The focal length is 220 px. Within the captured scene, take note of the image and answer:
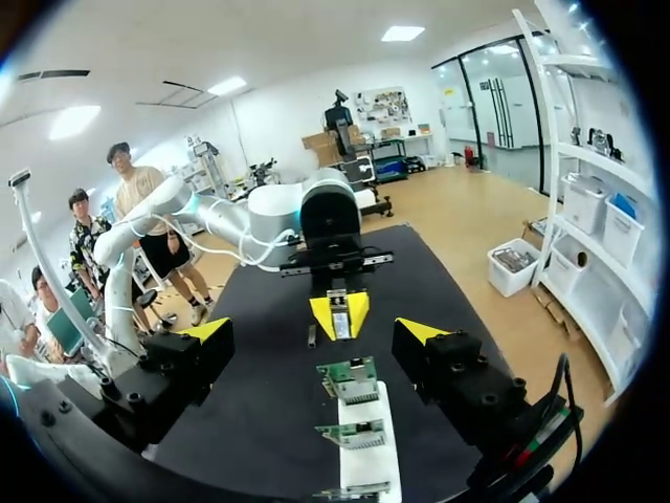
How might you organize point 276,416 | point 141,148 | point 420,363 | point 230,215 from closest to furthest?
1. point 420,363
2. point 276,416
3. point 230,215
4. point 141,148

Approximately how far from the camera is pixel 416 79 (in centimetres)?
270.5

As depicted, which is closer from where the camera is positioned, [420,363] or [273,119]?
[420,363]

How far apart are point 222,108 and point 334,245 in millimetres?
4091

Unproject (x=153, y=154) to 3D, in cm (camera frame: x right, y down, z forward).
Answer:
(-357.9, -191.7, 342.0)

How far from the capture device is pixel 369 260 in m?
0.252

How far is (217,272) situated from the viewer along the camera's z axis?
2.500m

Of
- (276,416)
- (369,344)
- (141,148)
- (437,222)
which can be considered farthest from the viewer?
(141,148)

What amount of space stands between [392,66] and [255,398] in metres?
4.197

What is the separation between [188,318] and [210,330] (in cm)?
230.6

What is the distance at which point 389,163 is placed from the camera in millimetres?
3248

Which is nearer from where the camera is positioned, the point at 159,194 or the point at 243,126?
the point at 159,194

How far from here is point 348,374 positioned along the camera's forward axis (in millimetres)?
229

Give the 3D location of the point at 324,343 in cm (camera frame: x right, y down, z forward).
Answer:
(0.6, 20.2, 42.1)

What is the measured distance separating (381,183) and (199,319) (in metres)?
3.169

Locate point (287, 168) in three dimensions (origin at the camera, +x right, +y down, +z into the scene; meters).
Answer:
(-0.573, -1.299, 3.593)

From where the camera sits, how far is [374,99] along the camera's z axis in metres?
2.973

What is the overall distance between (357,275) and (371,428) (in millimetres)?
163

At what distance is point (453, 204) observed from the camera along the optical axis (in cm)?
221.0

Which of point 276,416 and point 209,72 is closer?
point 276,416

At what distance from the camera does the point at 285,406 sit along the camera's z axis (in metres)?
0.309

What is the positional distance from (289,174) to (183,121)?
244.1cm

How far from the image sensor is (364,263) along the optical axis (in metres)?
0.251
